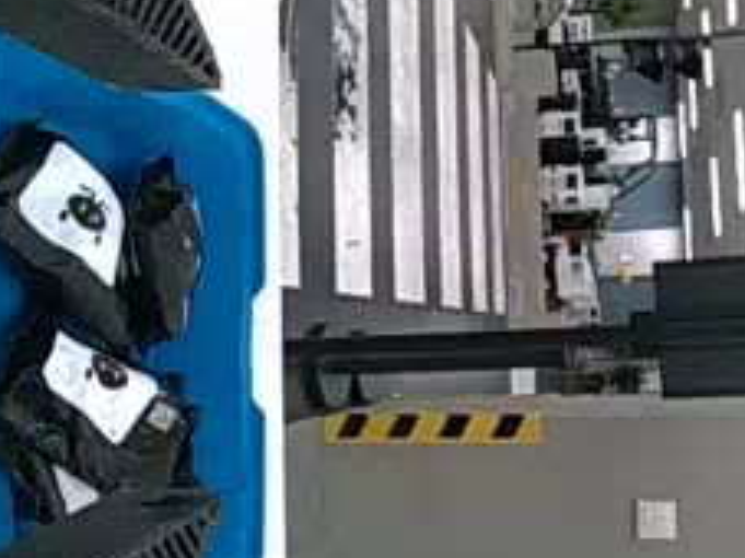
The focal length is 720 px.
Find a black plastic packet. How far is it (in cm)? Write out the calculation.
Location: (57, 214)
Endpoints: (35, 271), (115, 199)
Size in the image = √((115 − 35)² + (271 − 199)²) = 108 px
Physical size ≈ 5.9 cm
Depth = focal length × physical size / size in the image = 720 × 5.9 / 108 = 39.3 cm
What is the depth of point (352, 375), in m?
2.856
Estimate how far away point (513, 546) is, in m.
2.424
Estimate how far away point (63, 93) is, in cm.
39.4
